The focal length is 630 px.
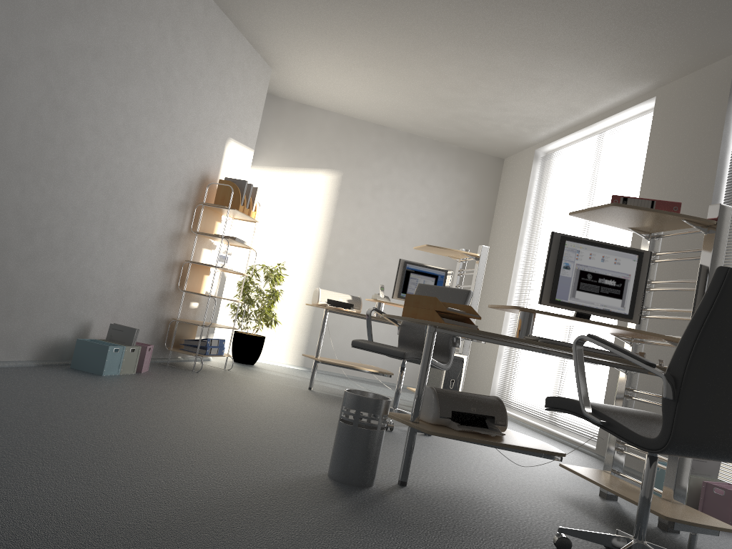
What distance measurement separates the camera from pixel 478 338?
2.80 m

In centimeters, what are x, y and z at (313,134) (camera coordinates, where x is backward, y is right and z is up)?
(-732, -61, 161)

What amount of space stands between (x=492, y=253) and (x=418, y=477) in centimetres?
495

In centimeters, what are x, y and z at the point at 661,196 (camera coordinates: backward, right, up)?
(-481, 224, 59)

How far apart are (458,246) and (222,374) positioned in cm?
353

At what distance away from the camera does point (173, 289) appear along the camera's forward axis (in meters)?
5.37

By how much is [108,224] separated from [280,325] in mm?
3044

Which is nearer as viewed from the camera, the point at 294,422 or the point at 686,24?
the point at 294,422

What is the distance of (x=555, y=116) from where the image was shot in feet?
20.3

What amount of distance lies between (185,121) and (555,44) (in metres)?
2.93

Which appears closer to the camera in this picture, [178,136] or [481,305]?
[178,136]

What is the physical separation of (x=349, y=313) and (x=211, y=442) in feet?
8.21

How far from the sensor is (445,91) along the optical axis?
20.0 feet

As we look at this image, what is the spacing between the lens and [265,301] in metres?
6.58

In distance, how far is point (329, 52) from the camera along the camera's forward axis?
226 inches

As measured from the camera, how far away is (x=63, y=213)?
156 inches

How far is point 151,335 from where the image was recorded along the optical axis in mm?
5162

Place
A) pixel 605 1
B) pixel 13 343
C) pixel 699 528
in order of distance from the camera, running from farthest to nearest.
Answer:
1. pixel 605 1
2. pixel 13 343
3. pixel 699 528

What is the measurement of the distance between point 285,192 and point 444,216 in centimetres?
194

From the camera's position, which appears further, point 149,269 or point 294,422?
point 149,269

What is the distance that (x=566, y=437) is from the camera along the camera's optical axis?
535 cm

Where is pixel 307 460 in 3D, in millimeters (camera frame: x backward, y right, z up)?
(-2913, -268, -852)

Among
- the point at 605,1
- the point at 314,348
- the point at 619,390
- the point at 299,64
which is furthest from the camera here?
the point at 314,348
